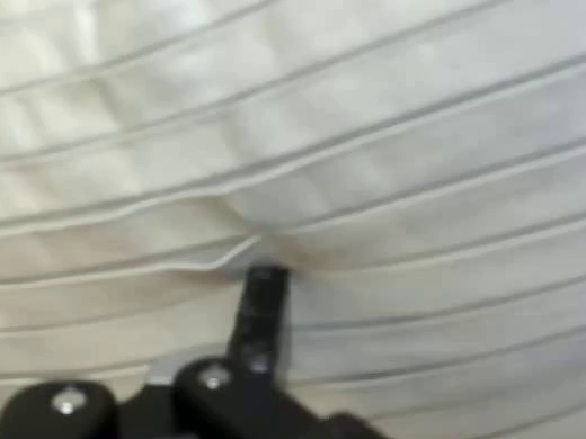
From the camera's point of view, is the spot at (x=407, y=409) or the spot at (x=535, y=193) farther away?
=> The spot at (x=407, y=409)
How far does the spot at (x=411, y=203) lie from the point of view of this shot?
=> About 145 millimeters
What is the direct line distance between the spot at (x=566, y=392) and the spot at (x=535, y=193)?
=> About 44 millimeters
What depth does the camera see the spot at (x=491, y=115) at?
=> About 135 millimeters
